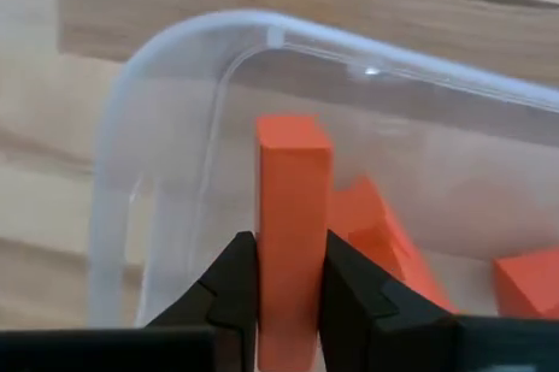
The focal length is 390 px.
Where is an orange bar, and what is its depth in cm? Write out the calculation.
Pixel: (294, 145)
Edge pixels: (258, 243), (324, 243)
Size in pixels = 324 - 258 = 66 px
Real size ≈ 1.4 cm
Distance = focal length * real size / size in pixels = 390 * 1.4 / 66 = 8.3 cm
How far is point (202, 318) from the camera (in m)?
0.061
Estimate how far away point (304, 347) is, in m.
0.094
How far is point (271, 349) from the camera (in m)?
0.094
